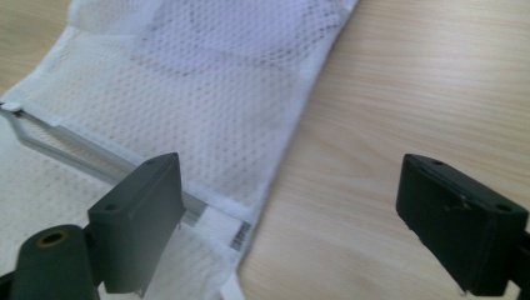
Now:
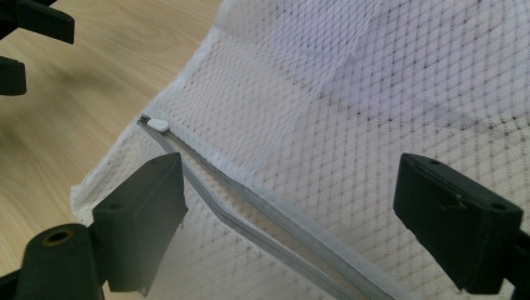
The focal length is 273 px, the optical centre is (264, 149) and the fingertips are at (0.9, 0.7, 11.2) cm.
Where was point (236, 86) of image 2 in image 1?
[83, 67]
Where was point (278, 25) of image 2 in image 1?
[122, 18]
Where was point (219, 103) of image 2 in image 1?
[67, 81]
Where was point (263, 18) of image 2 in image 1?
[109, 14]
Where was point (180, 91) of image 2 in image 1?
[37, 80]
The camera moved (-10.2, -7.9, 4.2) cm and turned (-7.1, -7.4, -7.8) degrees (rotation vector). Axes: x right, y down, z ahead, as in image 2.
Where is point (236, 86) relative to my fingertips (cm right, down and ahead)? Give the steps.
In image 1: (83, 67)
Lens distortion: small
With the camera's turn undone = (83, 67) rotated by (7.1, 7.4, 7.8) degrees = (137, 15)
Shift in x = 137 - 236 = -99 px
Pixels from centre = 137 - 264 = -127 px
Depth = (focal length × move right - pixels from centre × move ahead) / shift = (273 × (-10.2) - (-127) × 4.2) / (-99) = (-2784.6 - (-533.4)) / (-99) = -2251.2 / (-99) = 22.7 cm
Right of the camera = (x - centre x) × depth / focal length = (236 - 264) × 22.7 / 273 = -2.3 cm
Down from the camera = (y - centre y) × depth / focal length = (86 - 149) × 22.7 / 273 = -5.2 cm
Offset = (right, down, depth) - fingertips = (-2.3, -5.2, 22.7) - (0.9, 0.7, 11.2) = (-3.2, -5.9, 11.5) cm
Between the fingers? no
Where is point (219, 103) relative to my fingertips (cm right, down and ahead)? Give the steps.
In image 1: (67, 81)
Lens distortion: small
With the camera's turn undone = (67, 81) rotated by (7.1, 7.4, 7.8) degrees = (122, 27)
Shift in x = 122 - 219 = -97 px
Pixels from centre = 122 - 264 = -142 px
Depth = (focal length × move right - pixels from centre × move ahead) / shift = (273 × (-10.2) - (-142) × 4.2) / (-97) = (-2784.6 - (-596.4)) / (-97) = -2188.2 / (-97) = 22.6 cm
Right of the camera = (x - centre x) × depth / focal length = (219 - 264) × 22.6 / 273 = -3.7 cm
Down from the camera = (y - centre y) × depth / focal length = (103 - 149) × 22.6 / 273 = -3.8 cm
Offset = (right, down, depth) - fingertips = (-3.7, -3.8, 22.6) - (0.9, 0.7, 11.2) = (-4.6, -4.5, 11.4) cm
Between the fingers? no
